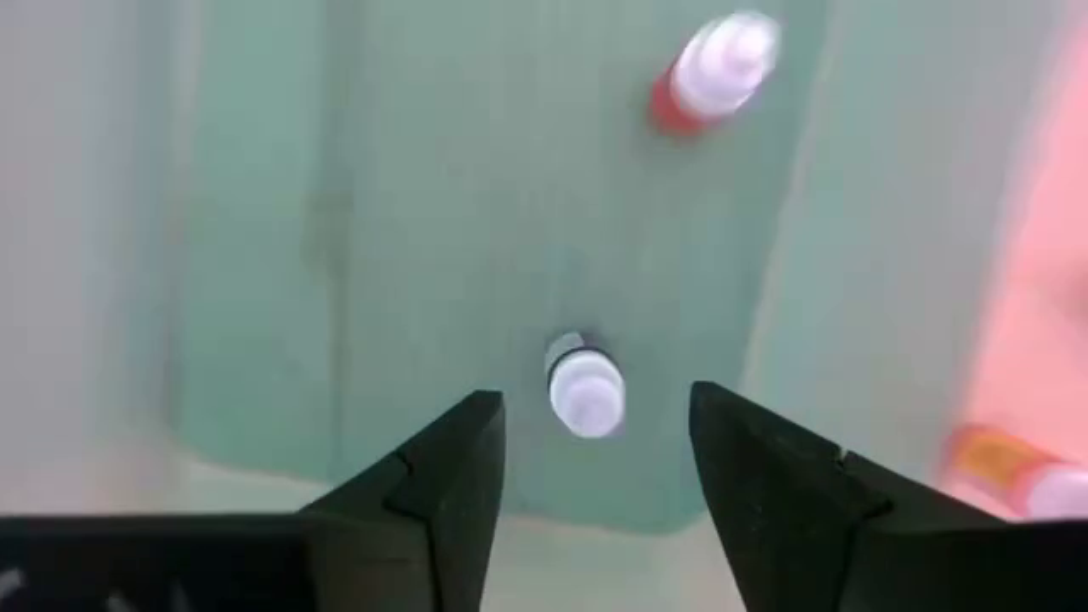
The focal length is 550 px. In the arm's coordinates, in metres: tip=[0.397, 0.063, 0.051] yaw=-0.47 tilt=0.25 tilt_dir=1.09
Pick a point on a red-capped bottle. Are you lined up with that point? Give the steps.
Red-capped bottle: at (711, 72)
Spot straight below the gripper: (591, 380)
Gap right in the image ≈ 0.026 m
Gap up in the image ≈ 0.069 m
Image right, in the arm's axes = (cos(yaw), sin(yaw)) = (cos(-0.47), sin(-0.47)) = (0.892, -0.453)
Image up, in the arm's axes = (-sin(yaw), cos(yaw)) = (0.453, 0.892)
Move = gap right * image right + gap up * image up = 0.026 * (0.892, -0.453) + 0.069 * (0.453, 0.892) = (0.054, 0.050) m
New position = tip + move = (0.397, 0.063) + (0.054, 0.050) = (0.451, 0.113) m
Length of the move = sqrt(0.054^2 + 0.050^2) = 0.074 m
Lined up (within 0.02 m)? 0.074 >= 0.02, so no
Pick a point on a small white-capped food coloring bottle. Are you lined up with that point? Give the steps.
Small white-capped food coloring bottle: at (585, 390)
Spot straight below the gripper: (591, 380)
Gap right in the image ≈ -0.001 m
Gap up in the image ≈ -0.003 m
Image right, in the arm's axes = (cos(yaw), sin(yaw)) = (cos(-0.47), sin(-0.47)) = (0.892, -0.453)
Image up, in the arm's axes = (-sin(yaw), cos(yaw)) = (0.453, 0.892)
Move = gap right * image right + gap up * image up = -0.001 * (0.892, -0.453) + (-0.003) * (0.453, 0.892) = (-0.002, -0.002) m
New position = tip + move = (0.397, 0.063) + (-0.002, -0.002) = (0.395, 0.061) m
Length of the move = sqrt((-0.002)^2 + (-0.002)^2) = 0.003 m
Lined up (within 0.02 m)? 0.003 < 0.02, so yes
